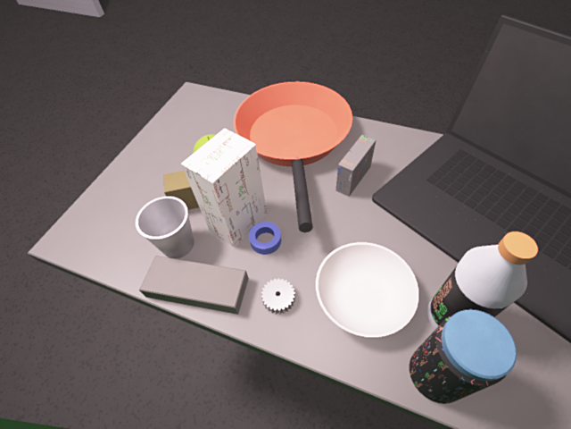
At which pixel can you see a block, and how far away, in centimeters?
(195, 284), 51.5 centimeters

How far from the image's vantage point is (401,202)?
0.61 meters

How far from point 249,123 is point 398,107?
1.33m

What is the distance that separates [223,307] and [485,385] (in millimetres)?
331

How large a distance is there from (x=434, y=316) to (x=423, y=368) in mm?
98

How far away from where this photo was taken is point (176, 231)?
1.674ft

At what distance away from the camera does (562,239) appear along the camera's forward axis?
54.6 centimetres

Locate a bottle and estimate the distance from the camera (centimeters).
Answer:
(485,279), 36.5 centimeters

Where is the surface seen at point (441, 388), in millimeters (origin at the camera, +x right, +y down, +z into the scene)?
(172, 192, 383)

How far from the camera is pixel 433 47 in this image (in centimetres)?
215.6

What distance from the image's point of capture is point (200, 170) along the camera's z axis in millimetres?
462

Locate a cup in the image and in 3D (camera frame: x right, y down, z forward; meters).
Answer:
(165, 222), at (-0.202, 0.014, 0.583)

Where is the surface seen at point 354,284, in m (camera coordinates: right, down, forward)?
(0.106, 0.107, 0.530)

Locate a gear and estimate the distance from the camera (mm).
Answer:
(281,300), 506 mm

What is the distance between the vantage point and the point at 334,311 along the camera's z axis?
49.4 cm

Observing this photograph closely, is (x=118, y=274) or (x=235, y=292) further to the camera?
(x=118, y=274)

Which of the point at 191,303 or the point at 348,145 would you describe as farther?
the point at 348,145

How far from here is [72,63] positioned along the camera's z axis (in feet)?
7.48

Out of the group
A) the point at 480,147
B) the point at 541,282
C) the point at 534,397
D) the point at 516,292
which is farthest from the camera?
the point at 480,147

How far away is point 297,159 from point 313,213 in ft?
0.34

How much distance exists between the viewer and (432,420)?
0.43m
